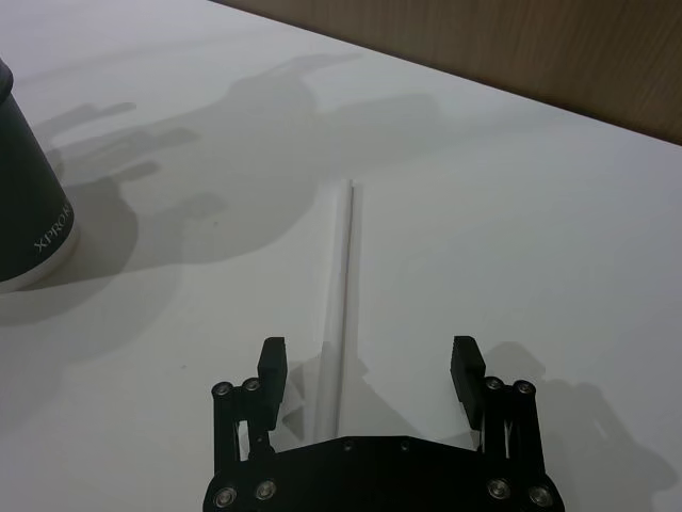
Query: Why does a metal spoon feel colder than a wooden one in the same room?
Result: Metal conducts heat away from your hand faster than wood does.
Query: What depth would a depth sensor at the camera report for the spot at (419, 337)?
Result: 7.7 in
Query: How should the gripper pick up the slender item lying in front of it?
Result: Gently, across its narrow width
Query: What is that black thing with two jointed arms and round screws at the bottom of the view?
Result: It is a two-fingered robotic gripper.
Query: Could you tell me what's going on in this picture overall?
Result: A black two-fingered gripper is open above a white surface, with a thin white stick lying between and ahead of its fingers. A dark green, rounded container with pale lettering stands at the left edge, and a wood-grained surface shows at the top right. Soft shadows fall across the white surface.
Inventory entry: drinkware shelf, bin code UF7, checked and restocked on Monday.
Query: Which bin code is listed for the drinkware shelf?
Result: The bin code listed is UF7.
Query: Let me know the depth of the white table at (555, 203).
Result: 9.9 in
